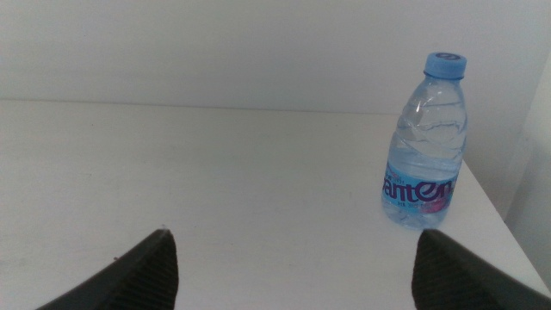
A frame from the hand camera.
<question>What's the camera's distance to the point at (15, 109)? Tell me briefly.</question>
<answer>The camera sees the point at (15, 109) at a depth of 61.8 cm.</answer>
<question>What's the camera's distance to the point at (171, 267)? Tell me briefly.</question>
<answer>The camera sees the point at (171, 267) at a depth of 11.3 cm.</answer>
<question>What's the camera's distance to the point at (309, 261)? Tell me briefly.</question>
<answer>The camera sees the point at (309, 261) at a depth of 34.1 cm.</answer>
<question>What's the camera's distance to the point at (72, 145)? Tell me briefly.</question>
<answer>The camera sees the point at (72, 145) at a depth of 51.6 cm.</answer>
<question>What's the camera's distance to the point at (265, 189)? Tell me briefly.</question>
<answer>The camera sees the point at (265, 189) at a depth of 43.7 cm.</answer>
